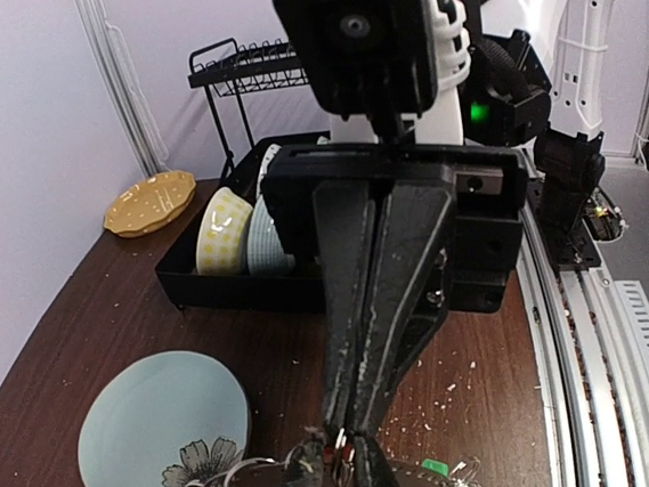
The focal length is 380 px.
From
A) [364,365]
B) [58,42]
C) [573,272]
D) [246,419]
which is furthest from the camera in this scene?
[58,42]

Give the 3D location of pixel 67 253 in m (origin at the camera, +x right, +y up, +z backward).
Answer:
(-0.456, -0.015, -0.579)

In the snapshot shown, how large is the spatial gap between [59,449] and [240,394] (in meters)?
0.246

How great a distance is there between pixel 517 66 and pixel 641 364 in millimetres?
323

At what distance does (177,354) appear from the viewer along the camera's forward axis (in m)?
0.386

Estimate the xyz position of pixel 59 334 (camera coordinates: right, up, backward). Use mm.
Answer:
(-396, -132, -469)

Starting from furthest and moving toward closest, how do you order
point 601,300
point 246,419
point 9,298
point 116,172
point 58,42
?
point 116,172 > point 58,42 > point 9,298 > point 601,300 > point 246,419

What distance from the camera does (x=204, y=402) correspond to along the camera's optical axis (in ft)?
1.148

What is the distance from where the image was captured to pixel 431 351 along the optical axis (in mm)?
363

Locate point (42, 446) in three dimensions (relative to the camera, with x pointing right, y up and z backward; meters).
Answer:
(-0.340, -0.238, -0.330)

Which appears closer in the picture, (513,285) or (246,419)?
(246,419)

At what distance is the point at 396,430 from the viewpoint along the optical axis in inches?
12.09

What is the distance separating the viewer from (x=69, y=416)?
0.360 metres

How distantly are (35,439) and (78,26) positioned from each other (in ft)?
2.316

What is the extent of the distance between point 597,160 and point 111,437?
2.012 feet

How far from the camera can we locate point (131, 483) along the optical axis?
0.287 metres

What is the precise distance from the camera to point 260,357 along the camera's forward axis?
0.394 metres

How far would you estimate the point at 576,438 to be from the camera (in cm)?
25.9

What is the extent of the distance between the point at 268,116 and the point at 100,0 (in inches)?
17.01

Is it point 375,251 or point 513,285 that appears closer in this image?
point 375,251

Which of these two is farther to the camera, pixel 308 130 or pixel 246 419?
pixel 308 130

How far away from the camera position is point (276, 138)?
0.713 metres

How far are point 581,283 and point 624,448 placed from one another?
21.0 centimetres
